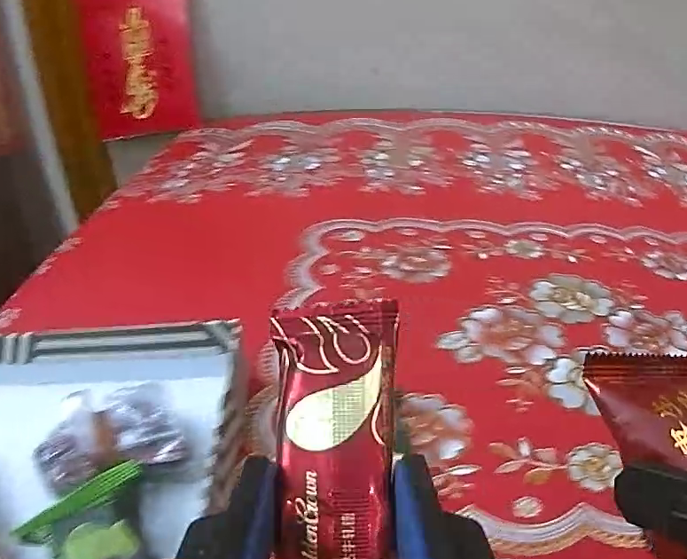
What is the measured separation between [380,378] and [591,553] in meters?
0.140

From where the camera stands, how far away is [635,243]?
15.19 inches

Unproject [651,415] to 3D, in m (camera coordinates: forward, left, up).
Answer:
(0.135, -0.089, -0.037)

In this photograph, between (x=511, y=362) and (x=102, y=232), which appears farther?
(x=102, y=232)

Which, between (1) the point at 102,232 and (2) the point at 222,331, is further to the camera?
(1) the point at 102,232

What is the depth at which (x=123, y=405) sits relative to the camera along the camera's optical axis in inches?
8.59

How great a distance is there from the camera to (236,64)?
2.227 ft

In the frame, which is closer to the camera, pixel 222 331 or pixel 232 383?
pixel 232 383

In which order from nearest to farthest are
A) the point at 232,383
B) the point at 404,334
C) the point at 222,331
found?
the point at 232,383 < the point at 222,331 < the point at 404,334

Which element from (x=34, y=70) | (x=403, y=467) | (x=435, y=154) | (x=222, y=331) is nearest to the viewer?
(x=403, y=467)

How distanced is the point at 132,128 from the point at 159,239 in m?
0.374

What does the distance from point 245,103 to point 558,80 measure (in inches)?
16.35

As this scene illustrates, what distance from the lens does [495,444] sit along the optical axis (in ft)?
0.782

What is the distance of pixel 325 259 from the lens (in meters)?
0.382

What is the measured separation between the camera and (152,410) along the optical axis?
22.0 cm

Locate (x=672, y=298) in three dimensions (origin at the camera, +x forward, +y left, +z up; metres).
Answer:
(0.324, -0.225, -0.008)

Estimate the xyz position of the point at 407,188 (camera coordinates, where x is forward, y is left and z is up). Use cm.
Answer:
(47.3, -5.6, 8.0)

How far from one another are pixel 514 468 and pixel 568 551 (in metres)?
0.048

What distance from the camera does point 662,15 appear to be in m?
0.565

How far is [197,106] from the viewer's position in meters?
0.684

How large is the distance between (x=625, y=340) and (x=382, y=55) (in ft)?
1.633

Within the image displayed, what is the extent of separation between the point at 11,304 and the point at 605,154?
0.594 m

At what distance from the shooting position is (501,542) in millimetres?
194
